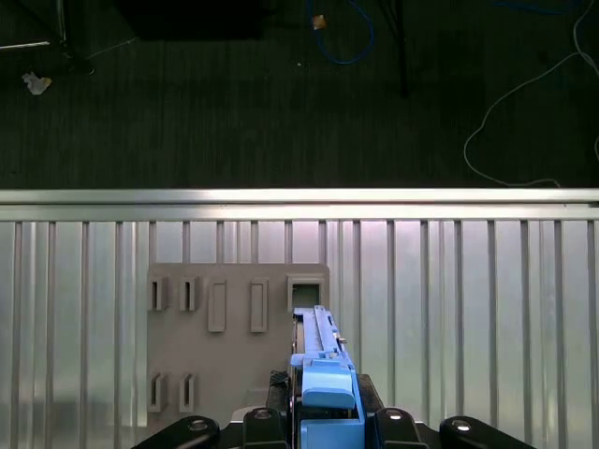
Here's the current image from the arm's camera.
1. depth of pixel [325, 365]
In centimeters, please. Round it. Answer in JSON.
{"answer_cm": 14}
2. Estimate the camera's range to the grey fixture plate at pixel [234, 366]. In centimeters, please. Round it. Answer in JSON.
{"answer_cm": 42}
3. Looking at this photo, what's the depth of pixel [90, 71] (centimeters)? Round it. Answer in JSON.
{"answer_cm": 123}
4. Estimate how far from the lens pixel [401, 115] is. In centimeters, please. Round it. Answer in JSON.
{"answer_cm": 124}
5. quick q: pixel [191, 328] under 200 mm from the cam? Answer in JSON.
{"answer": false}
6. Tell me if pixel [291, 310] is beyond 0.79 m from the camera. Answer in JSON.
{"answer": false}
